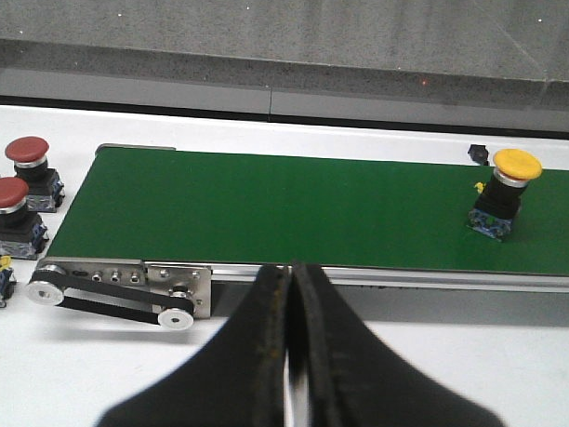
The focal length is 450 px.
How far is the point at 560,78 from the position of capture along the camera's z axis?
0.61 metres

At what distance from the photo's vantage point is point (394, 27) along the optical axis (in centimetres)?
71.5

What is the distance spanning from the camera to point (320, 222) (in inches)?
15.99

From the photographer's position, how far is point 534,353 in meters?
0.41

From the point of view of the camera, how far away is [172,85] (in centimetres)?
61.5

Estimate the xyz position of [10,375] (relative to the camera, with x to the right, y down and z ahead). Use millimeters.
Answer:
(-207, 122, 357)

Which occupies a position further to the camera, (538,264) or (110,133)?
(110,133)

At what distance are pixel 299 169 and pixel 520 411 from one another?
0.28 m

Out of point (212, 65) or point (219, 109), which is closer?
point (212, 65)

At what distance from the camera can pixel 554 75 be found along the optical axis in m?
0.62

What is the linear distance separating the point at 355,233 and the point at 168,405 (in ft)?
1.14

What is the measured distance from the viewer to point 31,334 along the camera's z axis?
0.38 metres

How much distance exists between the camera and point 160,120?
63.0 centimetres

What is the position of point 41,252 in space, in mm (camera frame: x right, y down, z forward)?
(-233, 37, 445)

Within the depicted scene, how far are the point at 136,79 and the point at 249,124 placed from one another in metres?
0.16

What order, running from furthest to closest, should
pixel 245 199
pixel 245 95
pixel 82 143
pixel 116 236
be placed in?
pixel 245 95
pixel 82 143
pixel 245 199
pixel 116 236

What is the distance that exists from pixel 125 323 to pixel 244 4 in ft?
1.84

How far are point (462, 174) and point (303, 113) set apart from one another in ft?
0.84

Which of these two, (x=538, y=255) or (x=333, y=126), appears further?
(x=333, y=126)

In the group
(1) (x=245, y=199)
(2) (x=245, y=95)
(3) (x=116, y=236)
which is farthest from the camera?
(2) (x=245, y=95)

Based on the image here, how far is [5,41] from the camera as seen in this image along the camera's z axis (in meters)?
0.57

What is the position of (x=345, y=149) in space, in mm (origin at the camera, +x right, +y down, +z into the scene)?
(82, -87, 612)

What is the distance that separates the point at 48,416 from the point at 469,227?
0.37 meters
